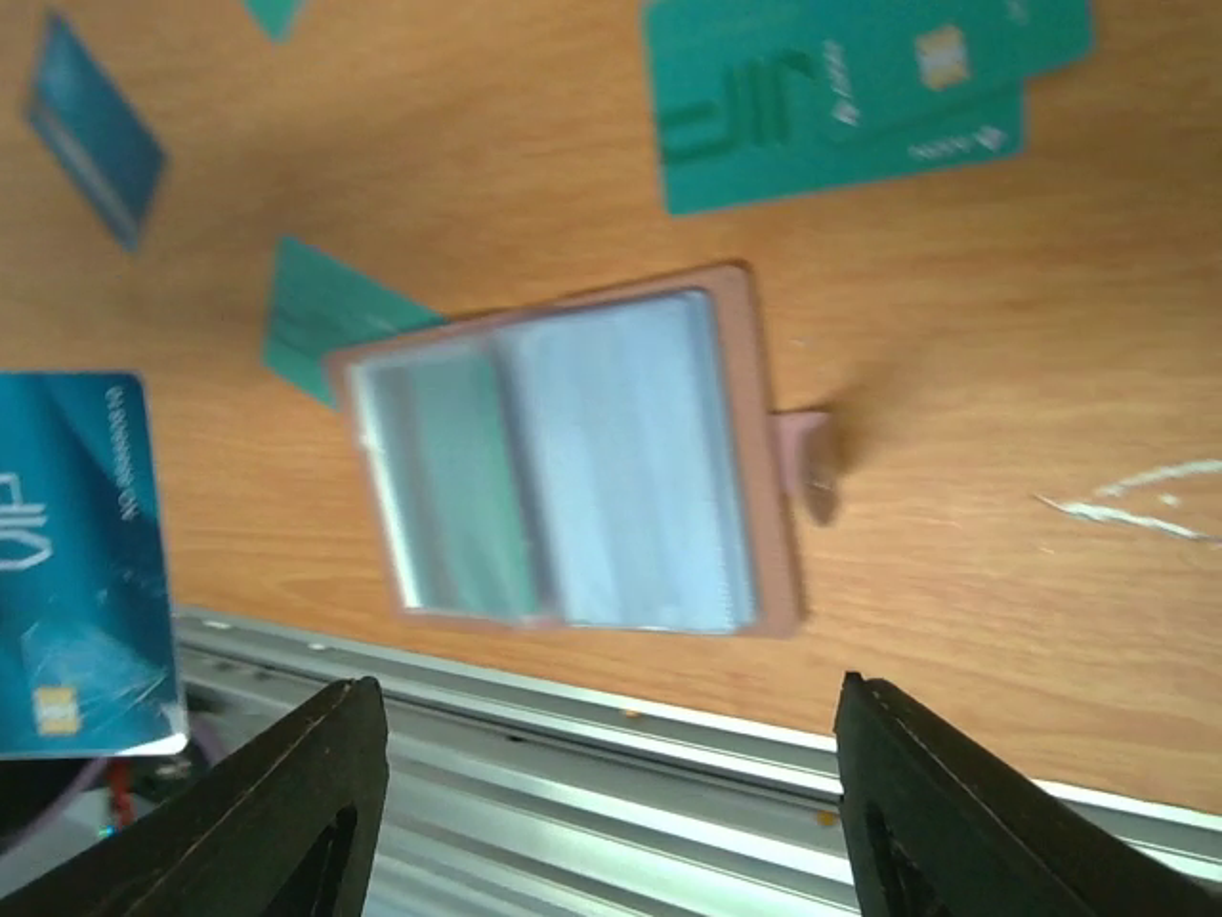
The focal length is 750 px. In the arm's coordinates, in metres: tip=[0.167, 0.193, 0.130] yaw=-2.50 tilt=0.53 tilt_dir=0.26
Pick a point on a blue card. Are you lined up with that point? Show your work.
Blue card: pixel (90, 686)
Where the gripper would land: (833, 477)
Error right in the picture ≈ -0.128 m
Error up in the picture ≈ -0.033 m
Picture right, in the arm's axes = (cos(yaw), sin(yaw)) = (cos(-2.50), sin(-2.50)) = (-0.801, -0.598)
Picture up, in the arm's axes = (-sin(yaw), cos(yaw)) = (0.598, -0.801)
Move = error right × picture right + error up × picture up = -0.128 × (-0.801, -0.598) + (-0.033) × (0.598, -0.801) = (0.083, 0.103) m
Goal = tip + move = (0.167, 0.193) + (0.083, 0.103) = (0.250, 0.296) m
Length of the move = √(0.083² + 0.103²) = 0.132 m
Lined up (within 0.02 m)? 0.132 ≥ 0.02, so no
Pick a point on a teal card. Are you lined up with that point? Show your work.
Teal card: pixel (329, 306)
Where the gripper would land: (833, 477)
Error right in the picture ≈ -0.179 m
Error up in the picture ≈ 0.040 m
Picture right, in the arm's axes = (cos(yaw), sin(yaw)) = (cos(-2.50), sin(-2.50)) = (-0.801, -0.598)
Picture up, in the arm's axes = (-sin(yaw), cos(yaw)) = (0.598, -0.801)
Move = error right × picture right + error up × picture up = -0.179 × (-0.801, -0.598) + 0.040 × (0.598, -0.801) = (0.167, 0.075) m
Goal = tip + move = (0.167, 0.193) + (0.167, 0.075) = (0.334, 0.268) m
Length of the move = √(0.167² + 0.075²) = 0.183 m
Lined up (within 0.02 m)? 0.183 ≥ 0.02, so no
